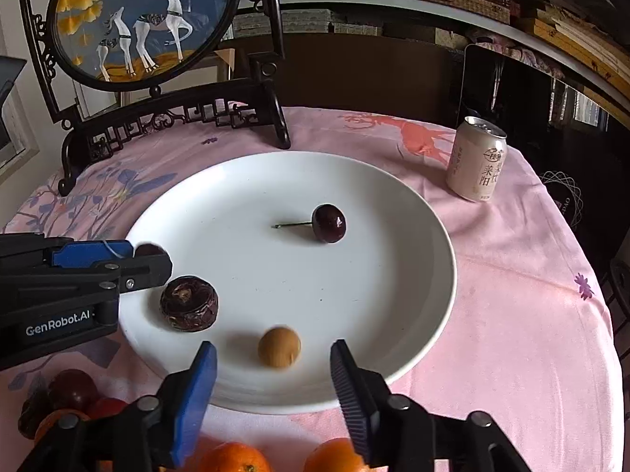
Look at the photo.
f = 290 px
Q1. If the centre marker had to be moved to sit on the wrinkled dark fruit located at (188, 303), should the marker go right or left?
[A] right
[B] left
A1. [B] left

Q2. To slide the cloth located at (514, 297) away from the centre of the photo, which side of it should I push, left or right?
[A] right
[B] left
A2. [B] left

